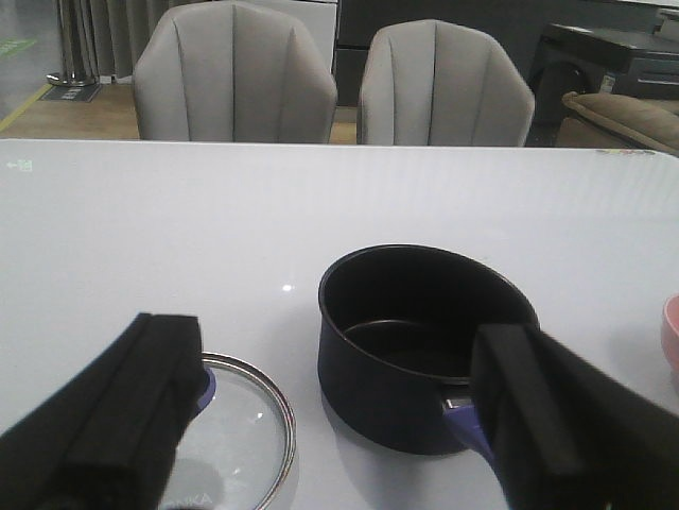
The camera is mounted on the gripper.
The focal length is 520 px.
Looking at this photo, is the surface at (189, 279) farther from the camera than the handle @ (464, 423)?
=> Yes.
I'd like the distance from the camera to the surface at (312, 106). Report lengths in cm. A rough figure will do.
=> 125 cm.
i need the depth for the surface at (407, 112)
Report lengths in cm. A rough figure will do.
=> 136 cm.
